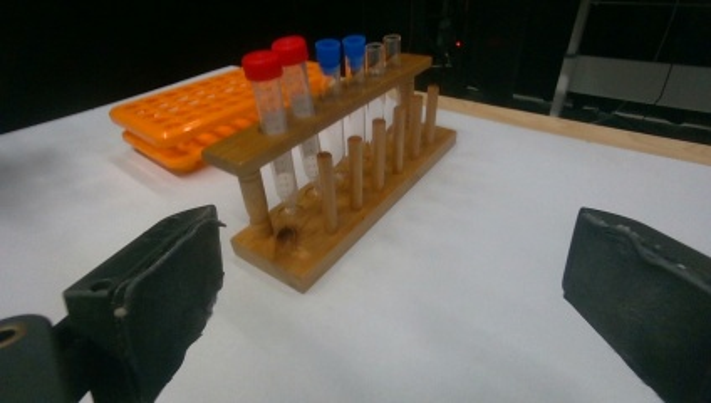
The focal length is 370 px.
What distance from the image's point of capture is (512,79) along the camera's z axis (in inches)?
63.23

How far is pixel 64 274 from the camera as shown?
0.254 m

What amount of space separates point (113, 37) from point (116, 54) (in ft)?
0.136

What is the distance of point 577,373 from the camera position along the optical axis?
0.586 ft

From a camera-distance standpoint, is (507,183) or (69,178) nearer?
(507,183)

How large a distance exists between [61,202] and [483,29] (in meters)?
1.969

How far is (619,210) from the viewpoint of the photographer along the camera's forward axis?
0.916 feet

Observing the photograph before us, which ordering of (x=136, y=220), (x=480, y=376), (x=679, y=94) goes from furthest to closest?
(x=679, y=94), (x=136, y=220), (x=480, y=376)

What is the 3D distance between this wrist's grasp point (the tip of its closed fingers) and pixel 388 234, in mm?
161

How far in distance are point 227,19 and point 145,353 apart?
1.434 meters

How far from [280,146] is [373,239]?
0.098 m

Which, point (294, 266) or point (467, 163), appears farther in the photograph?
point (467, 163)

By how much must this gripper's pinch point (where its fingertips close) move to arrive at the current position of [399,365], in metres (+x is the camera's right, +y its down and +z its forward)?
(0.014, 0.078, 0.075)

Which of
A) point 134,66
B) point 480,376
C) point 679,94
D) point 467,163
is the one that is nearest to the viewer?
point 480,376

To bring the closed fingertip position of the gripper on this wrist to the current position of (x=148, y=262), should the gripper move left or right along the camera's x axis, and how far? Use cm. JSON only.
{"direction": "left", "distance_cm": 4.5}

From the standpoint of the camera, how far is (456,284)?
9.02 inches

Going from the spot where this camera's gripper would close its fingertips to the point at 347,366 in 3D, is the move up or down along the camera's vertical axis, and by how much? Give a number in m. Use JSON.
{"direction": "down", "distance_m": 0.079}

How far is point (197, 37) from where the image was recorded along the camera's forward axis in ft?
3.880

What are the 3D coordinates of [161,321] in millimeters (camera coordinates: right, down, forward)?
(-34, 22, 65)

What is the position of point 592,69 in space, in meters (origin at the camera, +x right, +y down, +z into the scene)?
(0.957, -0.528, 1.455)

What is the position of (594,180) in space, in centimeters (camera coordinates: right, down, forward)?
(20.9, -1.8, 31.5)

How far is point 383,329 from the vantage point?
0.673 ft

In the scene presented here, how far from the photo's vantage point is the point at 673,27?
1.457 metres

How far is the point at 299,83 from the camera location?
0.750ft

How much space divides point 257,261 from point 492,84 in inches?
72.54

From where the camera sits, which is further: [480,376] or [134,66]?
[134,66]

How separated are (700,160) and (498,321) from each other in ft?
1.049
